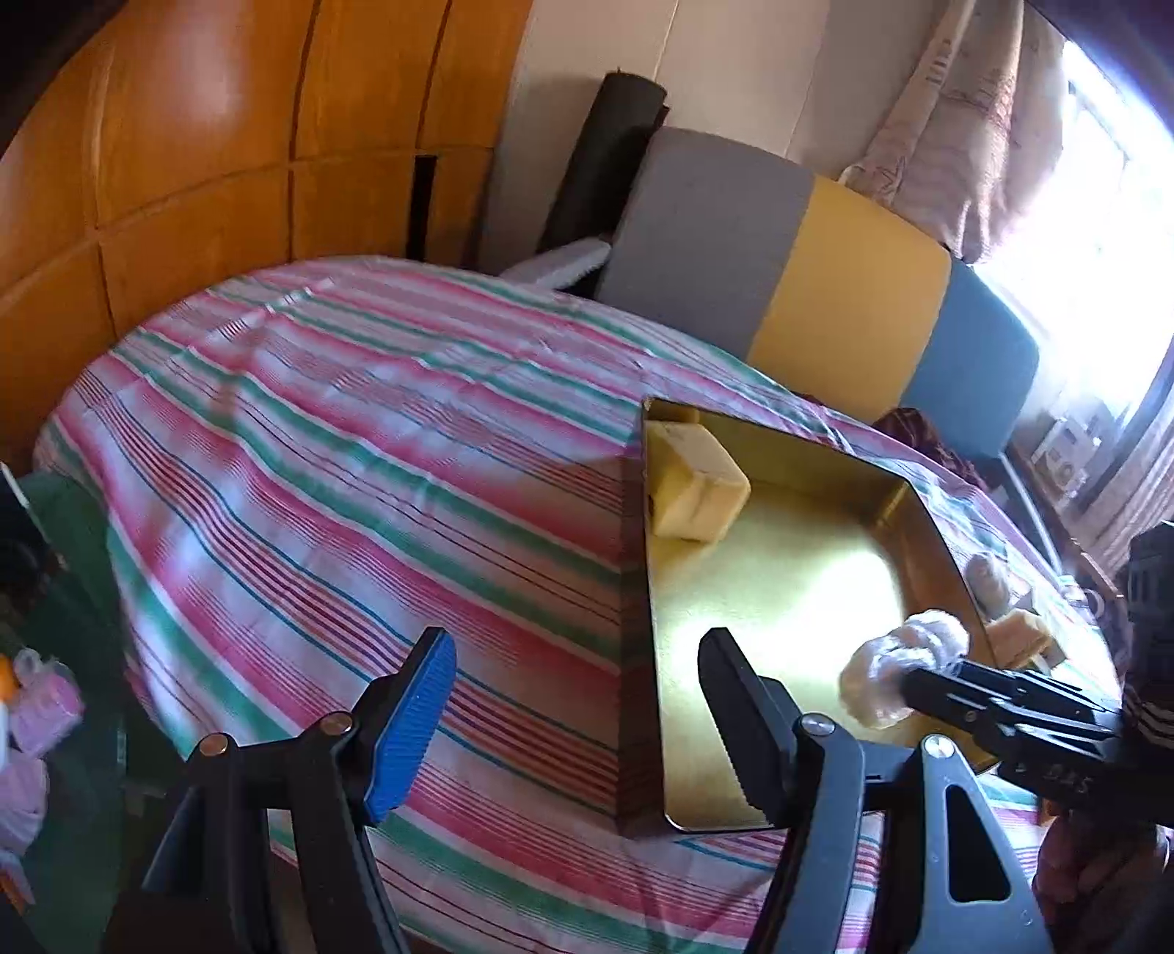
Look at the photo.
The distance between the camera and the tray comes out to 0.287 m.
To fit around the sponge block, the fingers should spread 0.063 m.
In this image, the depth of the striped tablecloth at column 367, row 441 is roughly 0.300 m.
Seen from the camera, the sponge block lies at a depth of 0.259 m.
